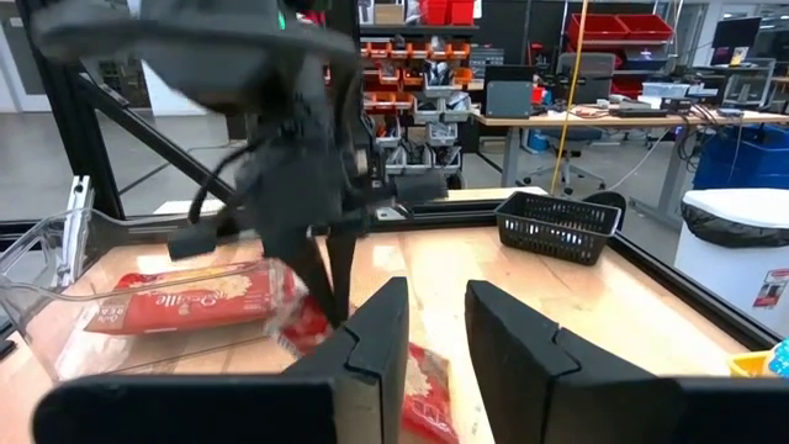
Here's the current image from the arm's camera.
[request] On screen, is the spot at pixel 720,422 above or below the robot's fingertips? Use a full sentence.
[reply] The spot at pixel 720,422 appears below the robot's fingertips in the photo.
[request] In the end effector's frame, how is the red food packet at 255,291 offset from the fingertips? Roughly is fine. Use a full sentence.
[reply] You'd move 0.15 meters to the left, 0.14 meters down and 0.24 meters forward.
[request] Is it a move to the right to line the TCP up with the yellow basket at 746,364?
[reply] yes
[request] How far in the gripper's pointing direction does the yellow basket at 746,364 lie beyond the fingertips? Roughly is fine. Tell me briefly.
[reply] I'd say 0.14 meters.
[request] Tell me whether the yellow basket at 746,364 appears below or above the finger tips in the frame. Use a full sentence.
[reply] In the frame, the yellow basket at 746,364 is below the finger tips.
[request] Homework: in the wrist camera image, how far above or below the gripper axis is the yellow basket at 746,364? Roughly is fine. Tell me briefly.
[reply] Move 0.14 meters down.
